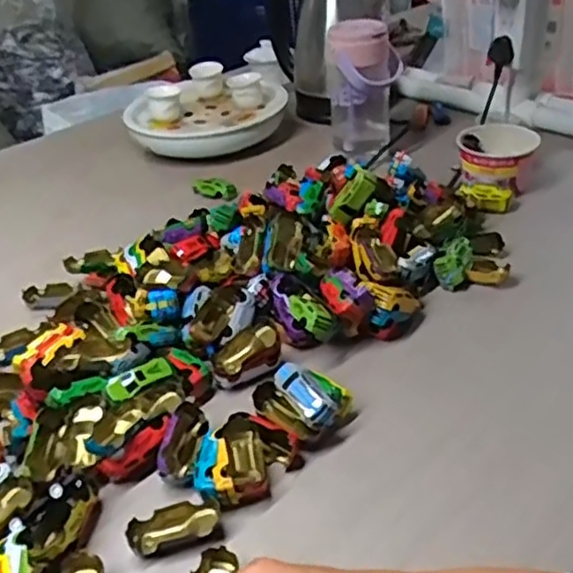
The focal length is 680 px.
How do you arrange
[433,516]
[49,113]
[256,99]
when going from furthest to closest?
[49,113] → [256,99] → [433,516]

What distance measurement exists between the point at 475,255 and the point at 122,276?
369mm

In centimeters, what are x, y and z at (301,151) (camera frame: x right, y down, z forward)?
(2.2, -20.0, 100.2)

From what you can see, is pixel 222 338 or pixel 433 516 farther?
pixel 222 338

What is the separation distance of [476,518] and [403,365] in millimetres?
163

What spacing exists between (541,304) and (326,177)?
285 mm

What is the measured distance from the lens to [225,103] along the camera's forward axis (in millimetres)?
1101

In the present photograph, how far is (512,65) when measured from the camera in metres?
0.953

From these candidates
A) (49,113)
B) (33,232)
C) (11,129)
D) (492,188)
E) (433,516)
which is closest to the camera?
(433,516)

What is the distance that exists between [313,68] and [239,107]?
0.482 feet

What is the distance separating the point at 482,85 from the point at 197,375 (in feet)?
2.318

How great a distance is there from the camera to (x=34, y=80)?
2.350 meters

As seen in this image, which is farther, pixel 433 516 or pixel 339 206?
pixel 339 206

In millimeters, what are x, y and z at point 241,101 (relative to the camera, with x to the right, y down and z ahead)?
(-70, -286, 1052)

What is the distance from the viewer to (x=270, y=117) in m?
1.060

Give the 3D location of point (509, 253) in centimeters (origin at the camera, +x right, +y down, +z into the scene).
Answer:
(24.3, -3.6, 73.4)

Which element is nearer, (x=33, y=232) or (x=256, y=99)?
(x=33, y=232)

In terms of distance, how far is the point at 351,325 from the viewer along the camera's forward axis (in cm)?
63.4

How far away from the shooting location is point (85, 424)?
0.559 metres

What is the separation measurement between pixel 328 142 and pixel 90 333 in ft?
1.542

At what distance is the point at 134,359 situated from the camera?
0.597 meters

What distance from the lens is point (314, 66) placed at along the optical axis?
110.2cm

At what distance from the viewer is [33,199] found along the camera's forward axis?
1023 millimetres
